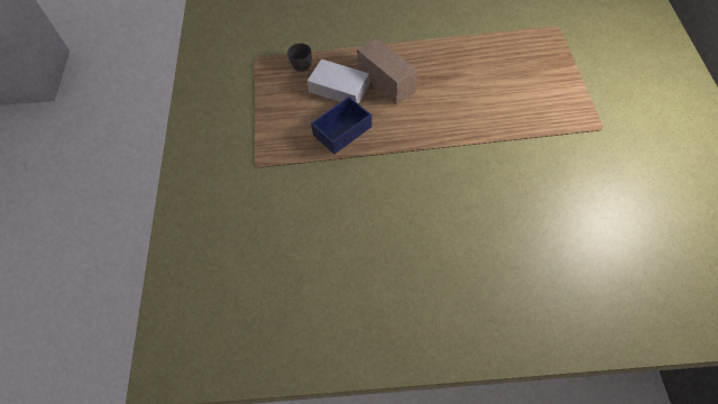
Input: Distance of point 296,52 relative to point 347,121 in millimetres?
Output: ~218 millimeters
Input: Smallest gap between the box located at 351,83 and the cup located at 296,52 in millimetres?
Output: ~26 millimeters
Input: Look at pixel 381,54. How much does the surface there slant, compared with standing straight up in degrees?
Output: ~90 deg
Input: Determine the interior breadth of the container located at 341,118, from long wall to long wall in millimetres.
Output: ~59 millimeters
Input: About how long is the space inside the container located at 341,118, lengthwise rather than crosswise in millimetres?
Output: ~93 millimeters
